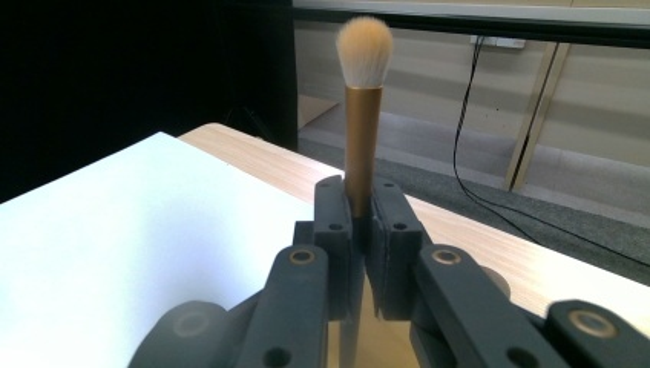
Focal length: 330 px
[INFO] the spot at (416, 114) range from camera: 145.2 centimetres.
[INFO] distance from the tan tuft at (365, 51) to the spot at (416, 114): 145.9 centimetres.
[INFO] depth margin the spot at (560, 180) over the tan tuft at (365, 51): 128.2 centimetres.
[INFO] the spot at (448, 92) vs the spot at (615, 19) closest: The spot at (615, 19).
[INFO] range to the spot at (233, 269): 32.7 centimetres.
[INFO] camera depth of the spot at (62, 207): 42.6 centimetres.
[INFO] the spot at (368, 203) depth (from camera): 9.6 centimetres.
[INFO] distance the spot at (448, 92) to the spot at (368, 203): 135.9 centimetres.
